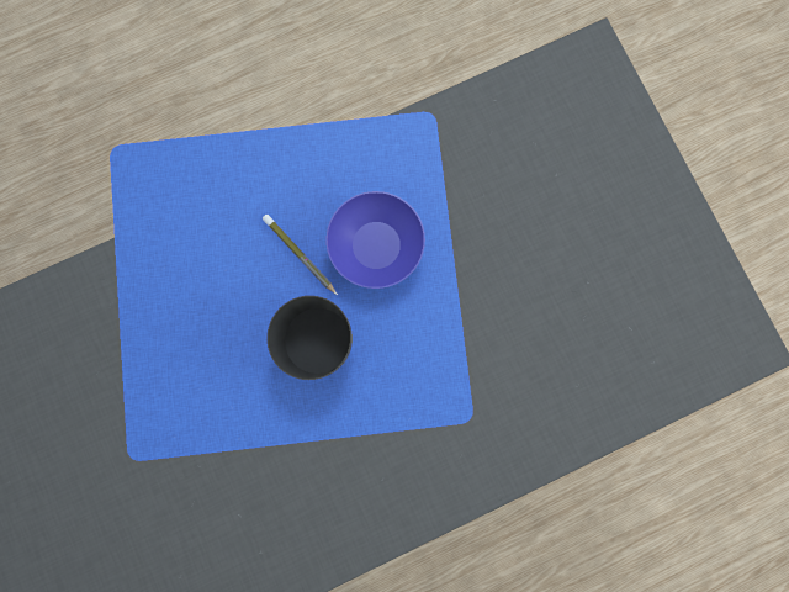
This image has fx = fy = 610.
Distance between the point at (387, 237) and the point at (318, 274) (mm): 101
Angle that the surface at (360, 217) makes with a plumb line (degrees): 46
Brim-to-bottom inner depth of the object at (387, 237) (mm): 35
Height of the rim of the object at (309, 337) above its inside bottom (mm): 78
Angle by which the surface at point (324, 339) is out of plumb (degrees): 90
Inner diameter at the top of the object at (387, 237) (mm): 118
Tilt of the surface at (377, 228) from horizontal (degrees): 1
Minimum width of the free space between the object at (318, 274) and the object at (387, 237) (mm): 30
